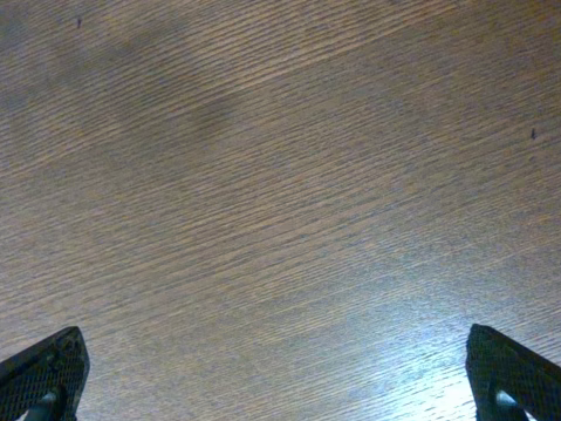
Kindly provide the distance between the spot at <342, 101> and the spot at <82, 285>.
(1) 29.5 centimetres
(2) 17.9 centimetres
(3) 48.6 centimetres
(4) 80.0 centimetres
(2)
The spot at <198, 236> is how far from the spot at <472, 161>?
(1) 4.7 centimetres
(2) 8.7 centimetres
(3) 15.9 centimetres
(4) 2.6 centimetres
(3)
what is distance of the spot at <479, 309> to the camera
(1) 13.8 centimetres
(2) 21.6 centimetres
(2)
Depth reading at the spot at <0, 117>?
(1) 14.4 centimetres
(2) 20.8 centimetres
(2)
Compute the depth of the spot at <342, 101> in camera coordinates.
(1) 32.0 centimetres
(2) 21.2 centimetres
(2)
